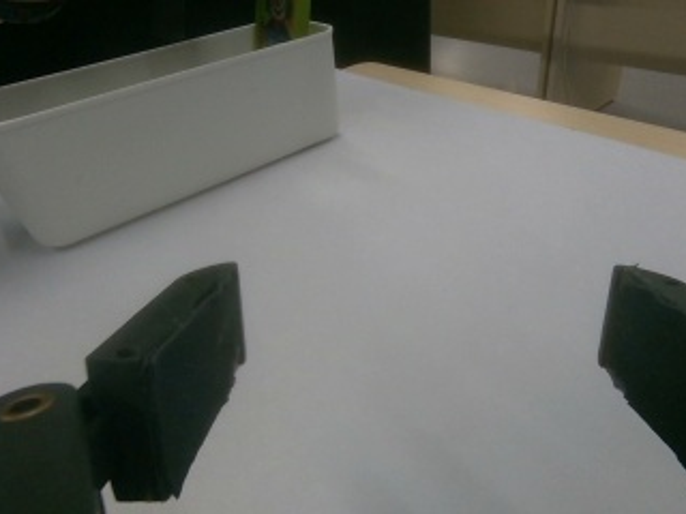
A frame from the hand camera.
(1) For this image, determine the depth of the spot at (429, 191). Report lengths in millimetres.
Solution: The distance between the lens and the spot at (429, 191) is 350 millimetres.
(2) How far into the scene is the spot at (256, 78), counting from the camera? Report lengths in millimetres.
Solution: In this image, the depth of the spot at (256, 78) is roughly 369 millimetres.
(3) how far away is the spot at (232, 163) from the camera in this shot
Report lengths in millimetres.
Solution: The spot at (232, 163) sits 391 millimetres from the camera.
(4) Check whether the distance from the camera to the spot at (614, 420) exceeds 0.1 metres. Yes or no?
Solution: yes
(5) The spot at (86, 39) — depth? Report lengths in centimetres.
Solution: The spot at (86, 39) lies at roughly 66.0 centimetres from the camera.
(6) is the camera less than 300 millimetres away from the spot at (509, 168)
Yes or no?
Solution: no
